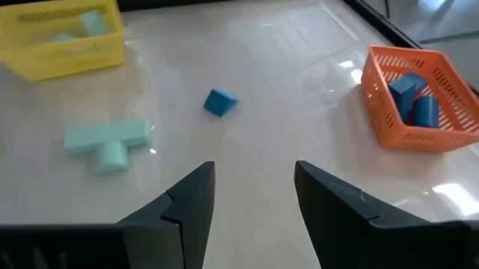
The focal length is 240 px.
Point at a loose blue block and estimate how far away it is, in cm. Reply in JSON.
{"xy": [221, 101], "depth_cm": 31.8}
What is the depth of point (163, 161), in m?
0.28
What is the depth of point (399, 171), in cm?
29.0
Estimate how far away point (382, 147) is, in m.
0.31
